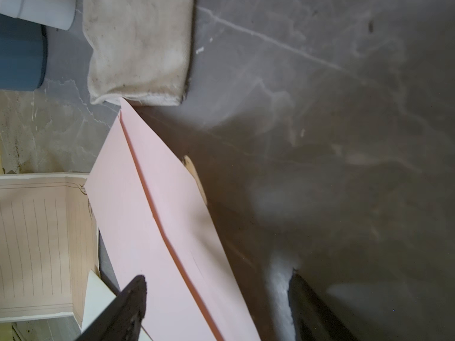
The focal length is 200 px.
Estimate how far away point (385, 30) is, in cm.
7.5
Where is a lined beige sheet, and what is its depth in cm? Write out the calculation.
Position in the image: (41, 242)
Endpoints: (33, 178), (45, 317)
Size in pixels = √((45 − 33)² + (317 − 178)²) = 140 px
True size ≈ 18.0 cm
Depth = focal length × true size ÷ size in pixels = 200 × 18.0 ÷ 140 = 25.7 cm
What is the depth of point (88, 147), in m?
0.227
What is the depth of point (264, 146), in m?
0.104
